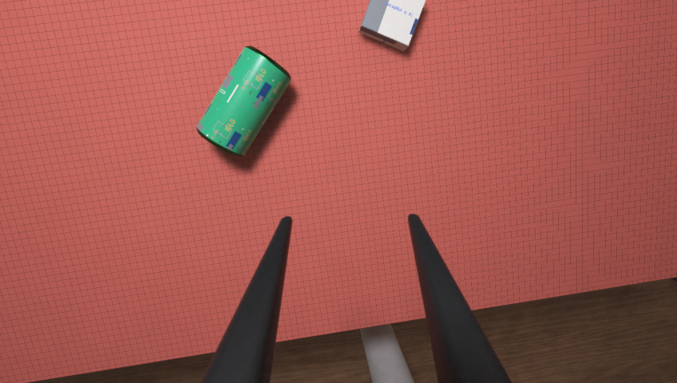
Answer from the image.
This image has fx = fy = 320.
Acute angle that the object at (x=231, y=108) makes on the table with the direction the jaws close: 55°
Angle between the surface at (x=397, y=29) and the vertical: 90°
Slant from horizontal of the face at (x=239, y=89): 10°
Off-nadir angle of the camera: 10°
